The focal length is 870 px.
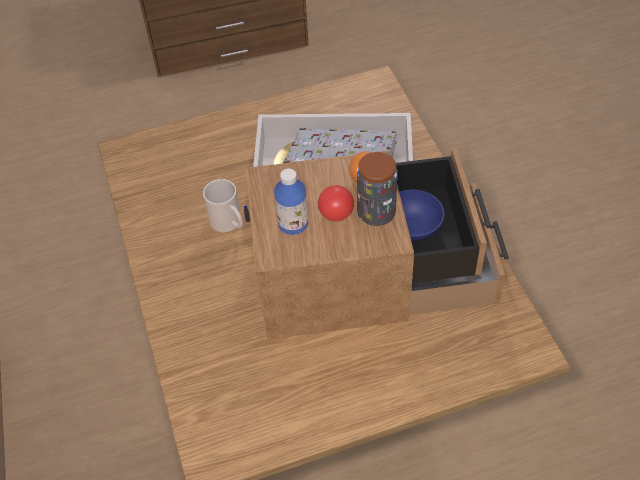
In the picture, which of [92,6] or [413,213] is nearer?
[413,213]

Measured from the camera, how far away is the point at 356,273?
171.3 centimetres

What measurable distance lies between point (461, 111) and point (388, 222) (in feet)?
5.72

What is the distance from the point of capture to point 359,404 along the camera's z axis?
5.770ft

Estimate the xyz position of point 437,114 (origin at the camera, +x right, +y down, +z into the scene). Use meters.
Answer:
(0.453, -0.484, 3.349)

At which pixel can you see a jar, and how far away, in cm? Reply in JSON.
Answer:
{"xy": [376, 188], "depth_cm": 163.1}

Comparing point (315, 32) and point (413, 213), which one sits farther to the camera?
point (315, 32)

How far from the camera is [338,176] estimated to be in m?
1.81

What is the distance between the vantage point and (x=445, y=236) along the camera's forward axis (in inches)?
72.89

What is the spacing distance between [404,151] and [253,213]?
1.874ft

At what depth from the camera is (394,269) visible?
1.72m

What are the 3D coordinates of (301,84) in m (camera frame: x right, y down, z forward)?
(-0.074, -0.624, 3.485)

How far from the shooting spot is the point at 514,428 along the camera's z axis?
2.54 m

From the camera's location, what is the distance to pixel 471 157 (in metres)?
3.20

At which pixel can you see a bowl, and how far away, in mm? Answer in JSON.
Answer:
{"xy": [421, 213], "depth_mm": 1883}

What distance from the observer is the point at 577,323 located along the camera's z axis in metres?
2.75

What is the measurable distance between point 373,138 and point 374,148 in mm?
48

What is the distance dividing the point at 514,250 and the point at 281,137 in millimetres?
1075

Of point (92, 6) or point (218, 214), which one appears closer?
point (218, 214)
